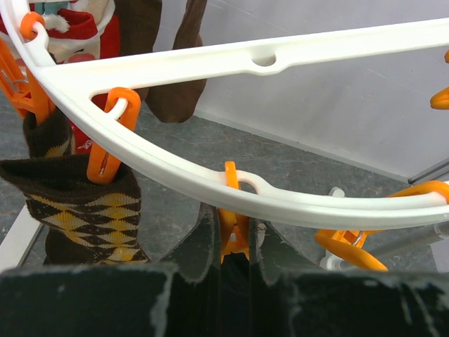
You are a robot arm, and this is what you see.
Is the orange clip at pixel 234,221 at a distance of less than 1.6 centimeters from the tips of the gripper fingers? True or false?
false

